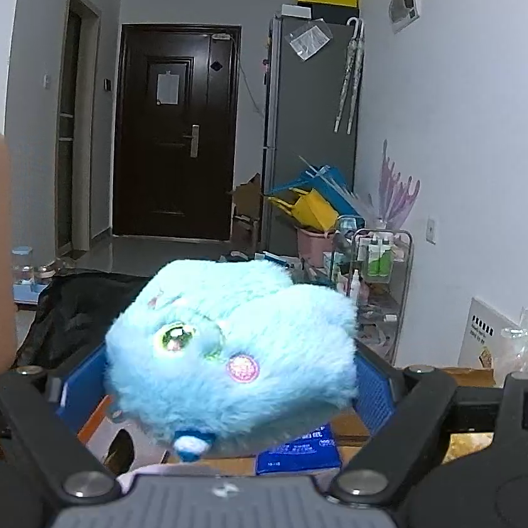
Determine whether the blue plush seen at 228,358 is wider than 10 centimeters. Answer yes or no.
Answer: no
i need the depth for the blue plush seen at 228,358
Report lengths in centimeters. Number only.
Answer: 12.8
